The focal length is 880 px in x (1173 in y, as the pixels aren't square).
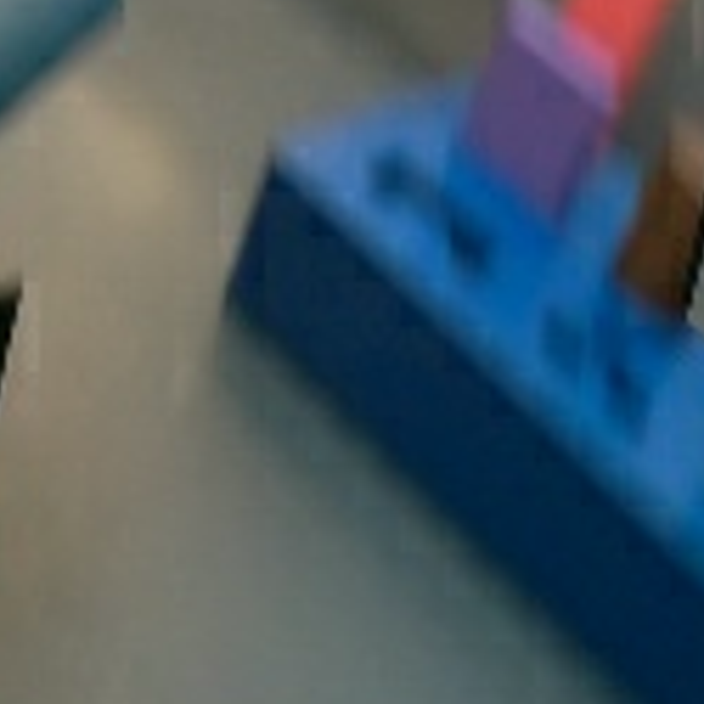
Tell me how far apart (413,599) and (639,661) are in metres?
0.072

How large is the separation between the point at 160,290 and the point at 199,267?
2.3 centimetres

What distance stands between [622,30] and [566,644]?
220 millimetres

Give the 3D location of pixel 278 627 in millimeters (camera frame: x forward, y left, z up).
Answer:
(245, 18, -55)

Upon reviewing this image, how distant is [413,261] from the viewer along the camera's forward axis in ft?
0.954

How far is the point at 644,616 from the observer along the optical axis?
0.879 ft

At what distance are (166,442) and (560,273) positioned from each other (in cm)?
15.7

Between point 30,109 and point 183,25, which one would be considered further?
point 183,25

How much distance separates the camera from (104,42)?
412 mm

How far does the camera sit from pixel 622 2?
0.389 meters

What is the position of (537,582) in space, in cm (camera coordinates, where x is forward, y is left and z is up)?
(28.4, -6.0, -5.6)

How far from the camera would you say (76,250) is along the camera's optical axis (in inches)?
12.15

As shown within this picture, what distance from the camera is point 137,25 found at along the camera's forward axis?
439 millimetres

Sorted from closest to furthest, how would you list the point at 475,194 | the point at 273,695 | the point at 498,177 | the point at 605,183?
the point at 273,695 → the point at 475,194 → the point at 498,177 → the point at 605,183

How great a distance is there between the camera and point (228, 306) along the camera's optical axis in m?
0.324

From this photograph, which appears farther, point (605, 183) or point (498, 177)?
point (605, 183)

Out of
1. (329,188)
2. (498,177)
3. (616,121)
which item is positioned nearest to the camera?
(329,188)

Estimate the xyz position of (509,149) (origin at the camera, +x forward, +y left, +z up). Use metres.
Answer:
(0.369, -0.068, 0.065)

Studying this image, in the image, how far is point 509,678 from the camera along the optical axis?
268 millimetres

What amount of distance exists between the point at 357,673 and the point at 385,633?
0.052 feet

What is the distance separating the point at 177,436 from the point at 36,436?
0.040 metres

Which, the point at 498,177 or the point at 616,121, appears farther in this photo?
the point at 616,121

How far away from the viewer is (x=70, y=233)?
313 millimetres
